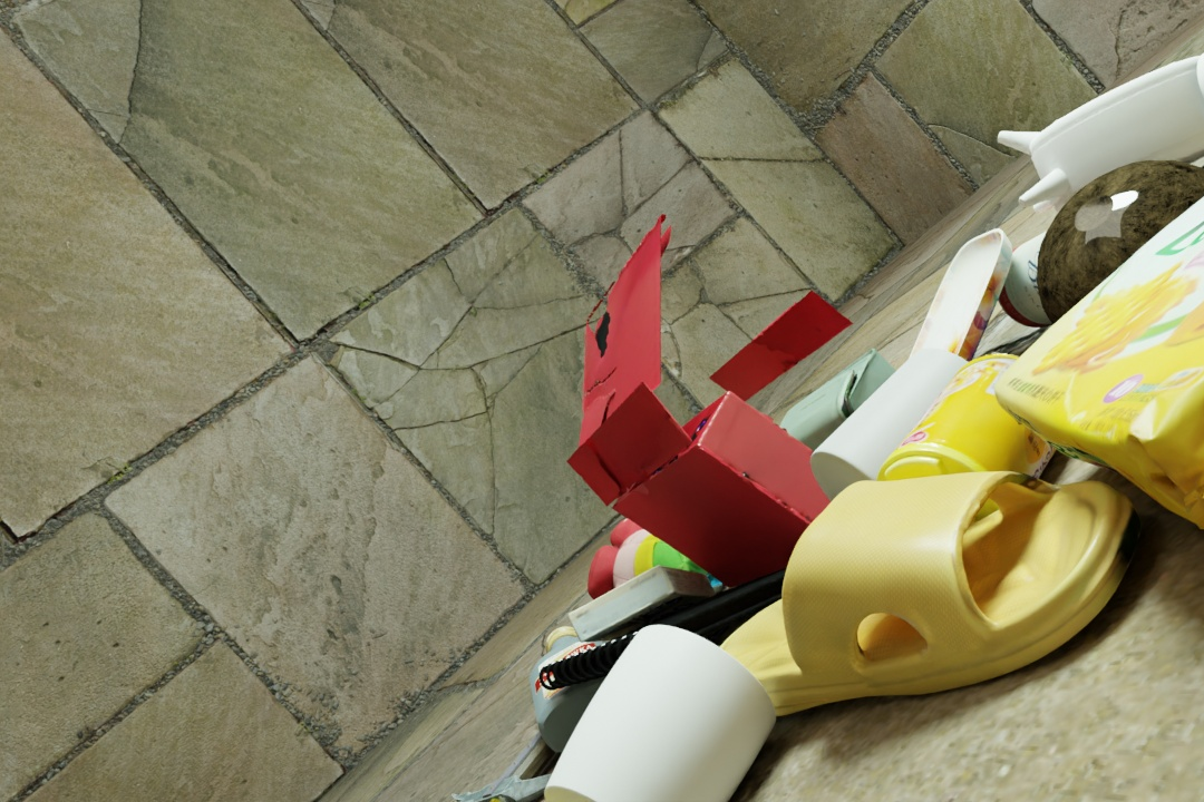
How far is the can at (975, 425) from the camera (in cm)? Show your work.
Edge pixels: (890, 454), (1053, 454)
Physical span ≈ 8.4 cm
Span in pixels = 1053 − 890 = 163 px
Focal length ≈ 1020 px
Depth = focal length × physical span / span in pixels = 1020 × 8.4 / 163 = 52.6 cm
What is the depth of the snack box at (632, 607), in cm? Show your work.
Edge pixels: (573, 629), (705, 575)
Physical span ≈ 11.4 cm
Span in pixels = √((705 − 573)² + (629 − 575)²) = 143 px
Depth = focal length × physical span / span in pixels = 1020 × 11.4 / 143 = 81.3 cm
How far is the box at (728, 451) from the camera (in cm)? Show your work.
Edge pixels: (585, 343), (827, 506)
Physical span ≈ 22.5 cm
Span in pixels = √((827 − 585)² + (506 − 343)²) = 292 px
Depth = focal length × physical span / span in pixels = 1020 × 22.5 / 292 = 78.6 cm
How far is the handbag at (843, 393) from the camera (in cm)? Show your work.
Edge pixels: (794, 437), (880, 354)
Physical span ≈ 12.0 cm
Span in pixels = √((880 − 794)² + (437 − 354)²) = 120 px
Depth = focal length × physical span / span in pixels = 1020 × 12.0 / 120 = 102.0 cm
